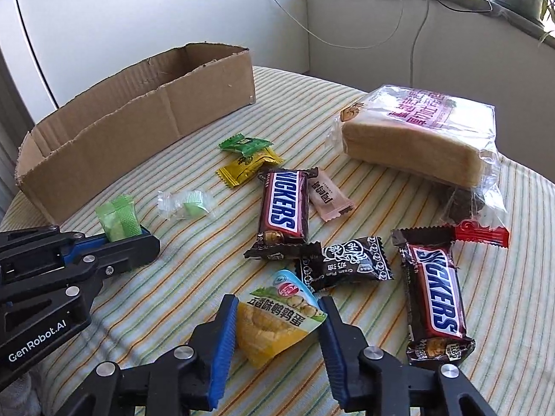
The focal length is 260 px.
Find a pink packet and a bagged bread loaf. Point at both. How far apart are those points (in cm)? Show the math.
Pink packet: pixel (330, 195), depth ~ 16.3 cm
Bagged bread loaf: pixel (418, 137), depth ~ 13.4 cm
Difference in the image plane ~ 6.2 cm
Depth difference = 16.3 - 13.4 = 2.9 cm
Distance = sqrt(difference in the image plane**2 + depth difference**2) = sqrt(6.2**2 + 2.9**2) = 6.8 cm
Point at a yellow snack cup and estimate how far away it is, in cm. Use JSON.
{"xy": [276, 328], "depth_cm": 10.0}
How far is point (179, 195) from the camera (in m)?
0.167
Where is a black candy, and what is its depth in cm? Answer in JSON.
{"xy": [348, 261], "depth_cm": 13.0}
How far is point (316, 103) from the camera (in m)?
0.246
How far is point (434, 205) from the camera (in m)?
0.158
